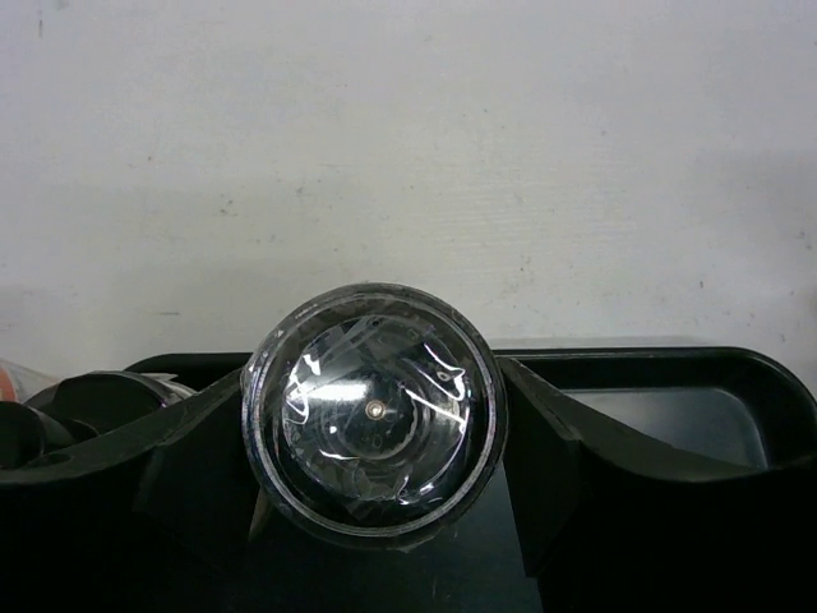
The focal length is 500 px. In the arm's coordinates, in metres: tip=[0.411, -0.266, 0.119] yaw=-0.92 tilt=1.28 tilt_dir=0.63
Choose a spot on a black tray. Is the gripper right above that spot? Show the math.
Black tray: at (730, 405)
Going straight down, the gripper lands at: (383, 368)
Gap right in the picture ≈ 0.185 m
Gap up in the picture ≈ 0.011 m (as if seen from straight overhead; perspective puts the point's pixel below the landing spot)
Picture right, in the arm's axes = (cos(yaw), sin(yaw)) = (cos(-0.92), sin(-0.92)) = (0.606, -0.796)
Picture up, in the arm's axes = (-sin(yaw), cos(yaw)) = (0.796, 0.606)
Move = gap right * picture right + gap up * picture up = 0.185 * (0.606, -0.796) + 0.011 * (0.796, 0.606) = (0.121, -0.141) m
Goal = tip + move = (0.411, -0.266) + (0.121, -0.141) = (0.532, -0.407) m
Length of the move = sqrt(0.121^2 + (-0.141)^2) = 0.186 m
Lined up (within 0.02 m)? 0.186 >= 0.02, so no
